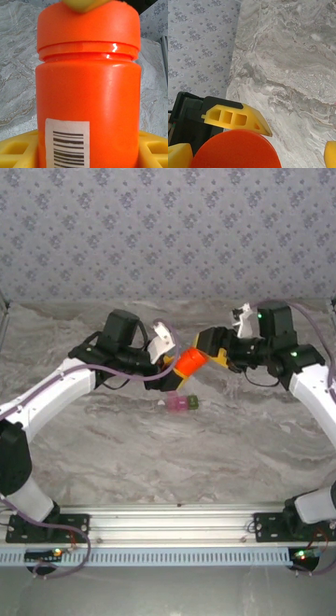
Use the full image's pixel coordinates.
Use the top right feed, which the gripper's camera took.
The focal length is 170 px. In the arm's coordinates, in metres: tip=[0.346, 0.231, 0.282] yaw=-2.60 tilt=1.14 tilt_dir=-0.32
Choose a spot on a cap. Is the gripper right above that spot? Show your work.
Cap: pixel (235, 155)
Spot straight below the gripper: (258, 150)
Offset right in the picture ≈ -0.002 m
Offset up in the picture ≈ -0.002 m
Picture right, in the arm's axes = (cos(yaw), sin(yaw)) = (cos(-2.60), sin(-2.60)) = (-0.857, -0.516)
Picture up, in the arm's axes = (-sin(yaw), cos(yaw)) = (0.516, -0.857)
Move = offset right × picture right + offset up × picture up = -0.002 × (-0.857, -0.516) + (-0.002) × (0.516, -0.857) = (0.001, 0.003) m
Goal = tip + move = (0.346, 0.231) + (0.001, 0.003) = (0.347, 0.234) m
Distance to move = √(0.001² + 0.003²) = 0.003 m
Lined up (within 0.02 m)? 0.003 < 0.02, so yes
